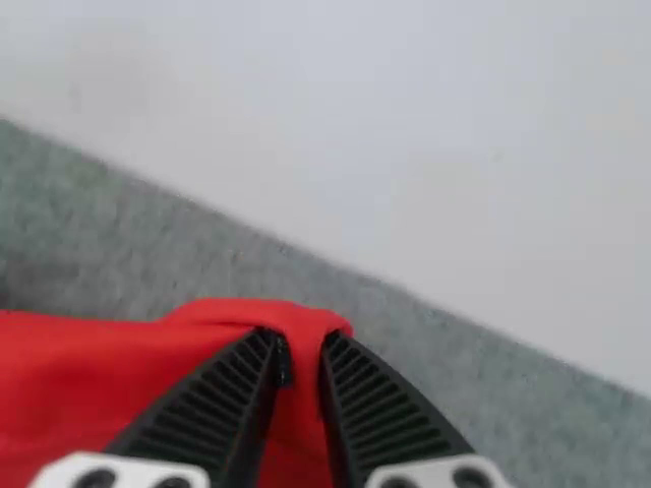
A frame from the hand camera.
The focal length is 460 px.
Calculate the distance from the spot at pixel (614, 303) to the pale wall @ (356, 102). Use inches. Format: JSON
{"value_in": 9.2}

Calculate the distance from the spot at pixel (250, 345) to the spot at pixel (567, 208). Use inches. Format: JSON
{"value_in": 9.6}

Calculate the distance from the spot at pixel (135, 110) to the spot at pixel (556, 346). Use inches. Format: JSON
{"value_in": 13.8}

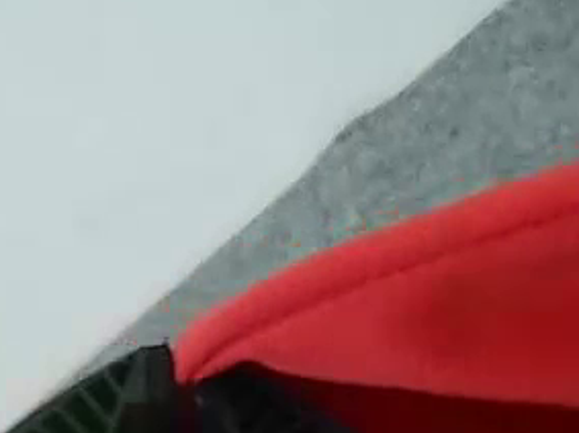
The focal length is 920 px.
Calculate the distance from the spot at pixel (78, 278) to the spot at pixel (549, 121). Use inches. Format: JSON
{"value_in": 11.1}

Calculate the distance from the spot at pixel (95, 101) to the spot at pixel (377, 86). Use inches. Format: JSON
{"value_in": 5.6}

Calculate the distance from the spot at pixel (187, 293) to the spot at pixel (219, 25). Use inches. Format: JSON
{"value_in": 6.0}

